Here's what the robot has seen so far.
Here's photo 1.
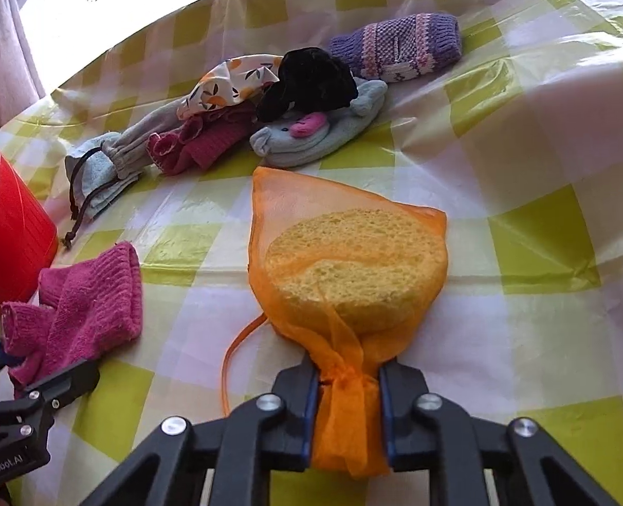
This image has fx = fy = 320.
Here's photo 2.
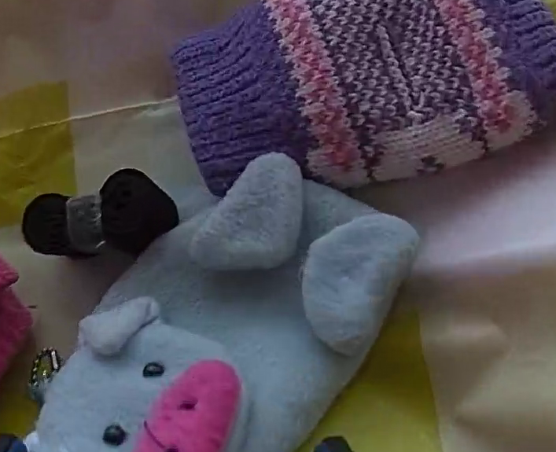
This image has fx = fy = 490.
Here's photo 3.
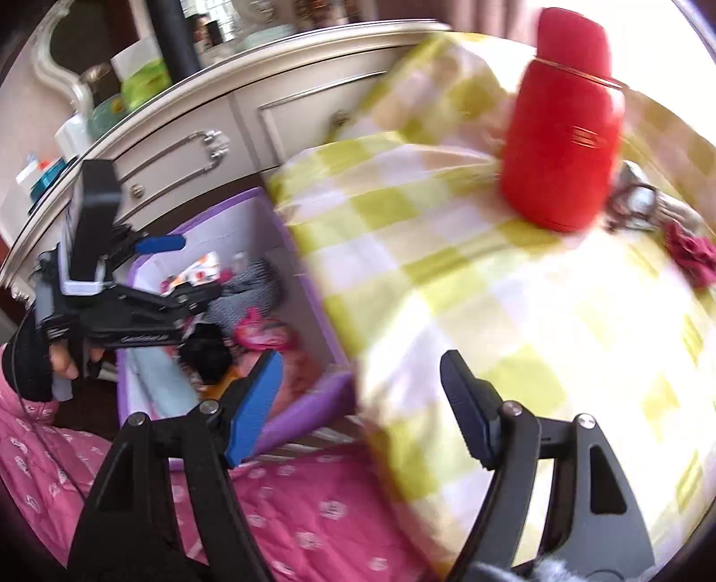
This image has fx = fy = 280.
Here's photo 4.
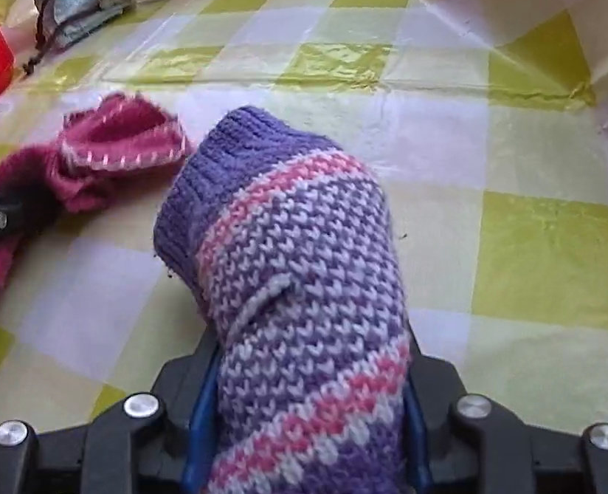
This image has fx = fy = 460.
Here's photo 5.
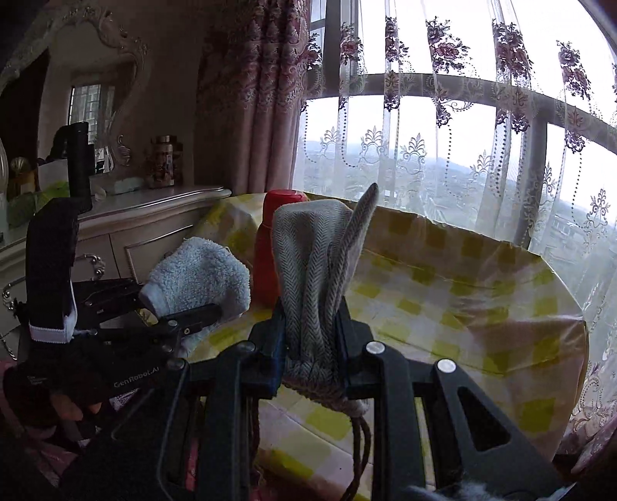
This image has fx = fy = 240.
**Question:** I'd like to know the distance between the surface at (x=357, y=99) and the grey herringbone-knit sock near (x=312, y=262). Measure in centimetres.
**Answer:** 71.4 centimeters

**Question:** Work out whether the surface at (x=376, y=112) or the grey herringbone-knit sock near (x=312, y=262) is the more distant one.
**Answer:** The surface at (x=376, y=112)

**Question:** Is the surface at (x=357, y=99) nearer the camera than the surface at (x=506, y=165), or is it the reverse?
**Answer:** The surface at (x=506, y=165)

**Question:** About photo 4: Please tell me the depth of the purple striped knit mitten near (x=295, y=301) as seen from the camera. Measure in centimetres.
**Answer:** 9.2 centimeters

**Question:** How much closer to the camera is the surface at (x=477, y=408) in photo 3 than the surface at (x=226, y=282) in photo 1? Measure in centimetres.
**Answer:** 10.1 centimeters

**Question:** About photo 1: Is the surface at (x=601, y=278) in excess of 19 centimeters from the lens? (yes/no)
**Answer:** No

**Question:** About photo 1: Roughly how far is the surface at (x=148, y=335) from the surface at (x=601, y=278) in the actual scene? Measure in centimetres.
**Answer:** 24.2 centimeters

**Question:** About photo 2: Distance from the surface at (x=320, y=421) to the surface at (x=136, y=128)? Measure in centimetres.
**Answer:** 11.8 centimeters

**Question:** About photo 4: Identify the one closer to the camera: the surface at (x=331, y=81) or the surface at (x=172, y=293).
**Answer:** The surface at (x=172, y=293)

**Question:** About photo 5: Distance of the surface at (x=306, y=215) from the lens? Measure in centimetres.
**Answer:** 12.3 centimeters

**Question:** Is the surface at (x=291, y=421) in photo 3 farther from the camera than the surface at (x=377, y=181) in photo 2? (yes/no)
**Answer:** Yes

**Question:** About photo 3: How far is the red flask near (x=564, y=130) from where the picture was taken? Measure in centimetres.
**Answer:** 16.2 centimeters

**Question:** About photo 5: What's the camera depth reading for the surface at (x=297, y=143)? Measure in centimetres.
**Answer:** 74.8 centimeters

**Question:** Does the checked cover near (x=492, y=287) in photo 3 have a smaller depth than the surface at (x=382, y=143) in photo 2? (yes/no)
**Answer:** No

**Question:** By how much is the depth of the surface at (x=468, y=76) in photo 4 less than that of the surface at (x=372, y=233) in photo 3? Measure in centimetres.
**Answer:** 5.2 centimeters

